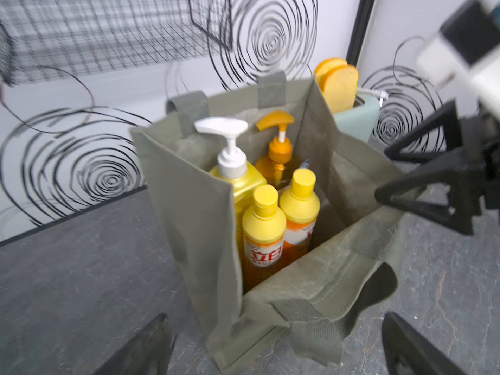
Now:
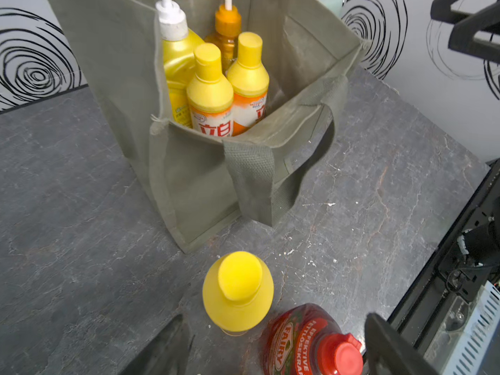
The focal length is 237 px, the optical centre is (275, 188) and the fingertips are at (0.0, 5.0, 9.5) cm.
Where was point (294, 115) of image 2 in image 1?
[350, 264]
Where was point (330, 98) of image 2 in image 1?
[389, 253]
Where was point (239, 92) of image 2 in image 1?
[291, 219]
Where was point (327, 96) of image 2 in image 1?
[385, 250]
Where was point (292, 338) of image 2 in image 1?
out of view
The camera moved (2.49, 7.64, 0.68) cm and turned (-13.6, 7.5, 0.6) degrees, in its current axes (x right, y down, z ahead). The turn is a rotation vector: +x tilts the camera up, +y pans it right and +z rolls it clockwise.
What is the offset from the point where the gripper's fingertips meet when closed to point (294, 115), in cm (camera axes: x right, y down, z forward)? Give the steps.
Match in image 1: (350, 264)
Lens distortion: small, but non-square pixels can throw off triangulation
Depth ~ 23.6 cm
Right of the camera ~ 1.9 cm
Down from the camera ~ -6.8 cm
From the fingertips = (right, down, depth) - fingertips = (1.9, -6.8, 23.6) - (0.0, 5.0, 9.5) = (1.9, -11.8, 14.1) cm
Between the fingers? no
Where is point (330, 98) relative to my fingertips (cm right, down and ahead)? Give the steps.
Match in image 1: (389, 253)
Lens distortion: small, but non-square pixels can throw off triangulation
Depth ~ 21.8 cm
Right of the camera ~ 5.0 cm
Down from the camera ~ -7.8 cm
From the fingertips = (right, down, depth) - fingertips = (5.0, -7.8, 21.8) - (0.0, 5.0, 9.5) = (5.0, -12.8, 12.3) cm
Between the fingers? no
